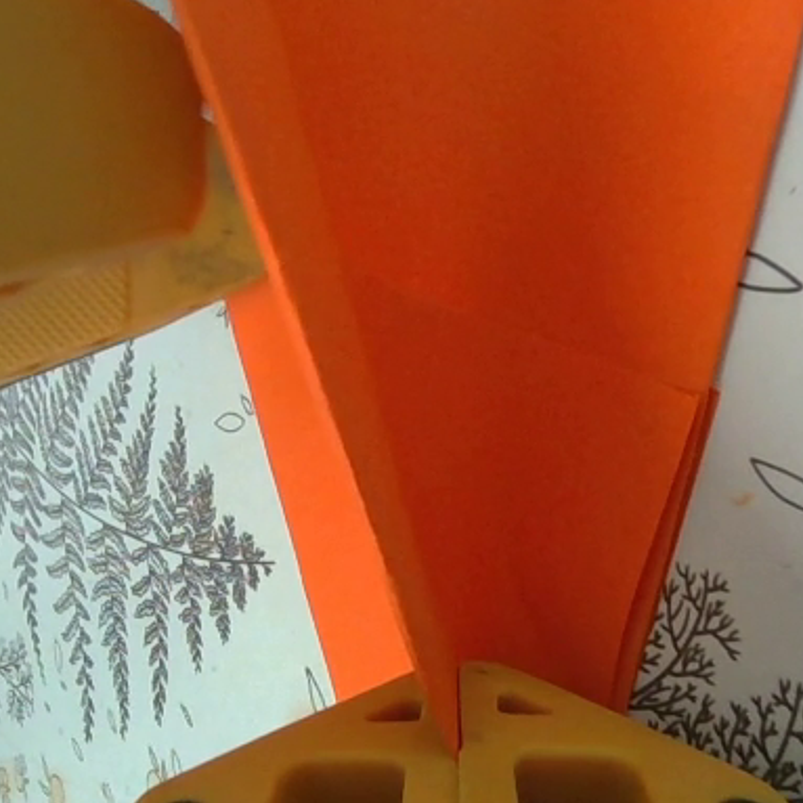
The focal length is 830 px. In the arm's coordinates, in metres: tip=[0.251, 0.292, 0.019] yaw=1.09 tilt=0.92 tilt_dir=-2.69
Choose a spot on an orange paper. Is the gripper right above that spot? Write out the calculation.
Orange paper: at (497, 116)
Where the gripper would land: (498, 696)
Gap right in the picture ≈ 0.008 m
Gap up in the picture ≈ 0.065 m
Picture right, in the arm's axes = (cos(yaw), sin(yaw)) = (cos(1.09), sin(1.09)) = (0.462, 0.887)
Picture up, in the arm's axes = (-sin(yaw), cos(yaw)) = (-0.887, 0.462)
Move = gap right × picture right + gap up × picture up = 0.008 × (0.462, 0.887) + 0.065 × (-0.887, 0.462) = (-0.054, 0.037) m
Goal = tip + move = (0.251, 0.292) + (-0.054, 0.037) = (0.197, 0.329) m
Distance to move = √((-0.054)² + 0.037²) = 0.065 m
Lined up (within 0.02 m)? 0.065 ≥ 0.02, so no
